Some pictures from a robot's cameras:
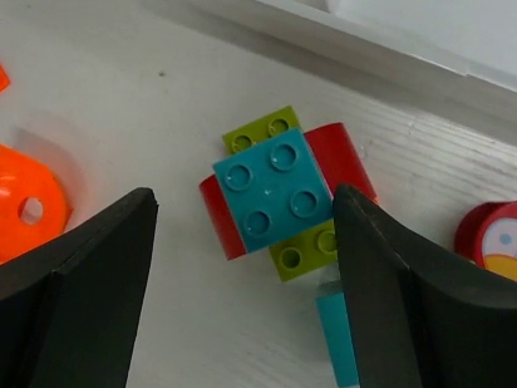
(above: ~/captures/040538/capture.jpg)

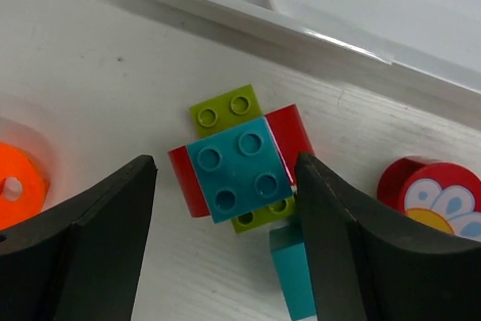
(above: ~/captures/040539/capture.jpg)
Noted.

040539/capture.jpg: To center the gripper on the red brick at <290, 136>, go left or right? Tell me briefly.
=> From what I can see, right.
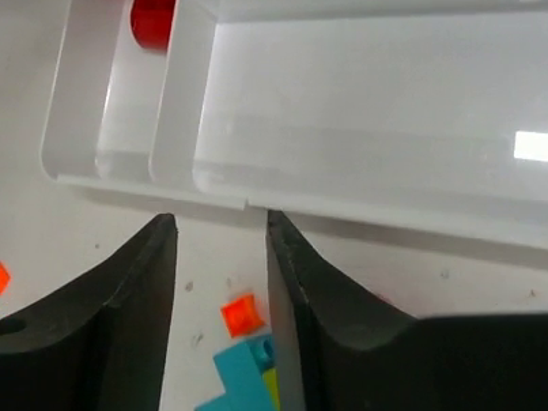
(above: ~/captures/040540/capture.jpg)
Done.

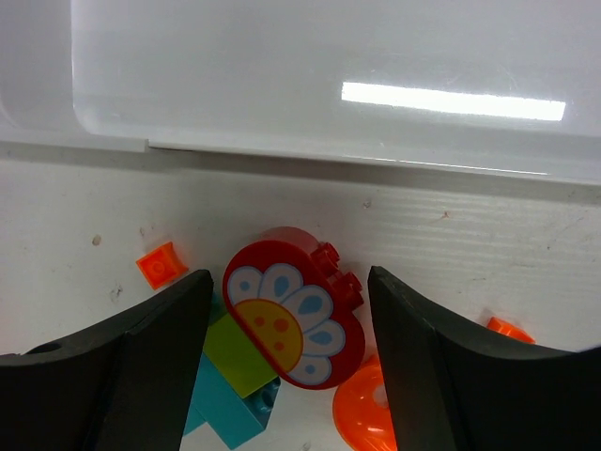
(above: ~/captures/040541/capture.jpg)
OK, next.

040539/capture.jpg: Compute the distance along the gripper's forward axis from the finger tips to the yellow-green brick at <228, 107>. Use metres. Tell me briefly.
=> 0.040m.
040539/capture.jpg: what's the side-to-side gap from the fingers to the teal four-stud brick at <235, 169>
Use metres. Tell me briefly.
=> 0.004m to the right, roughly.
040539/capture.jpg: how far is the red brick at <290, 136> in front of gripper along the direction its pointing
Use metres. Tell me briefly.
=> That'd be 0.023m.
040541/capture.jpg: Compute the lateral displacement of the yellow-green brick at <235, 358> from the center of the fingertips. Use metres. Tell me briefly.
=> Roughly 0.021m to the left for the yellow-green brick at <235, 358>.
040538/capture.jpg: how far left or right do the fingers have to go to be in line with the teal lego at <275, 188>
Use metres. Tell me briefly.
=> Approximately 0.010m to the right.
